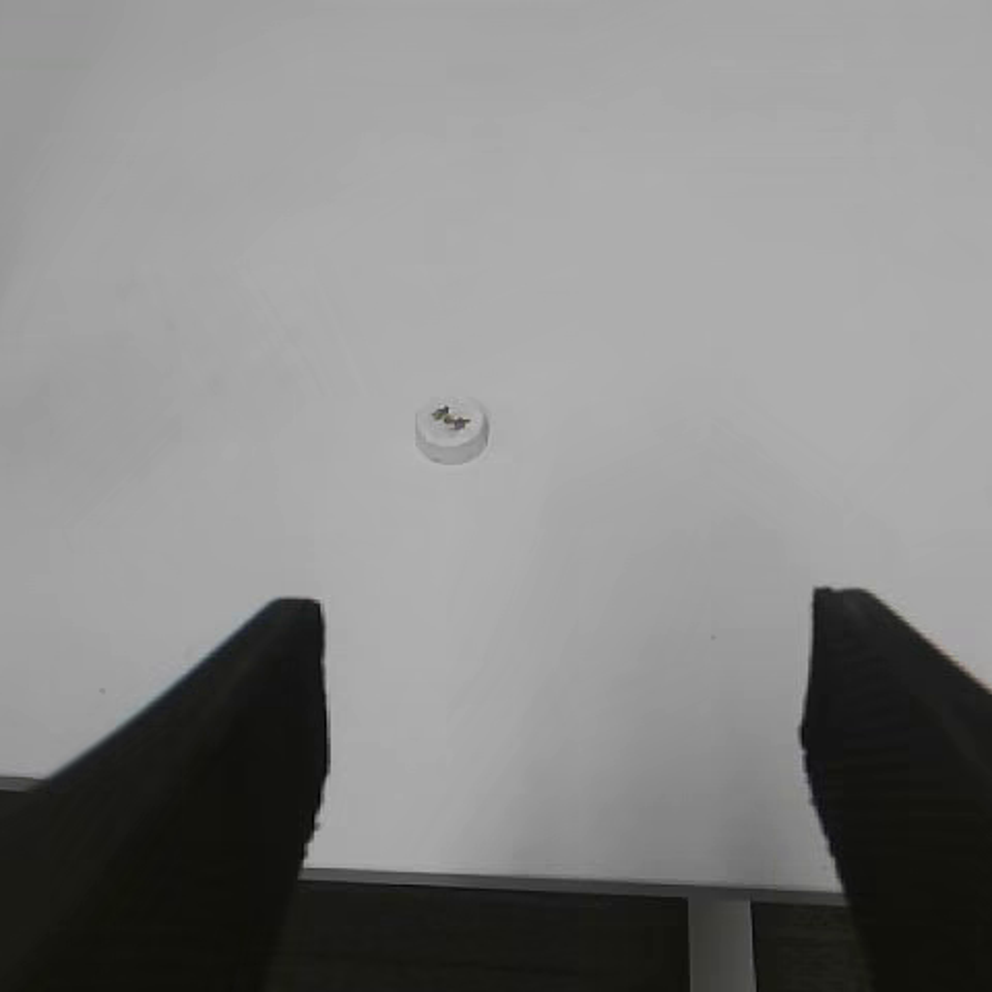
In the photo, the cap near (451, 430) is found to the left of the gripper.
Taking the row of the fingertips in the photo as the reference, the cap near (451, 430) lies above it.
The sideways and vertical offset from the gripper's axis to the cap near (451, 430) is 4.7cm to the left and 9.5cm down.
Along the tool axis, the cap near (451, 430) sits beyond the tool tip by 30.0cm.
